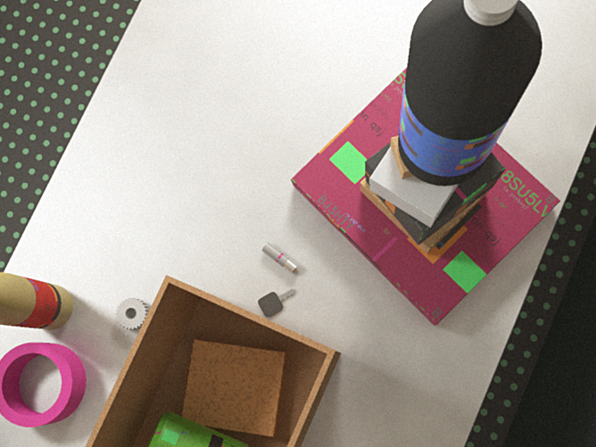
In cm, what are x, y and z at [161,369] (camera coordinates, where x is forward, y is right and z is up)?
(95.1, -16.9, -18.1)

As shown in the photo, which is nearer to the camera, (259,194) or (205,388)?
(205,388)

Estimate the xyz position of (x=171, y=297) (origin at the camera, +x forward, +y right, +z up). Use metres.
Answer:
(0.867, -0.142, -0.083)

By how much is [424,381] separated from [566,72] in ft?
1.452

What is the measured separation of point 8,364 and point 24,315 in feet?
0.364

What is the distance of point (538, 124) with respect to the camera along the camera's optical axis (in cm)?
99.7

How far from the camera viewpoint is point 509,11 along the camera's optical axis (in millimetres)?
440

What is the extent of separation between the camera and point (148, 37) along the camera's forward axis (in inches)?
42.11

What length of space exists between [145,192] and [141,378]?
0.870 feet

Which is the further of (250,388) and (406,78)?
(250,388)

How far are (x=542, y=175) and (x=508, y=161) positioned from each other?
0.209 feet

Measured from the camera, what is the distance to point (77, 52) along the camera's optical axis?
179.9cm

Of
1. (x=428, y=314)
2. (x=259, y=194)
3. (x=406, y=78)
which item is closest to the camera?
(x=406, y=78)

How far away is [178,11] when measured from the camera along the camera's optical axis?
1.073 m

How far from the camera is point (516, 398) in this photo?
5.153ft

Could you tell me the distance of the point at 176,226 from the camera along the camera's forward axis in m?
1.018

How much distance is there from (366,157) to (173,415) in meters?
0.391

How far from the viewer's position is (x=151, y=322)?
0.831 metres

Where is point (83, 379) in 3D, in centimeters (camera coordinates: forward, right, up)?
(98.3, -27.4, -19.9)

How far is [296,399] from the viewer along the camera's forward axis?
3.152ft

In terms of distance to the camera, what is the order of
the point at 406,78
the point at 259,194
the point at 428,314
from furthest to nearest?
the point at 259,194, the point at 428,314, the point at 406,78

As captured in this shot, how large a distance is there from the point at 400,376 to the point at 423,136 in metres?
0.432
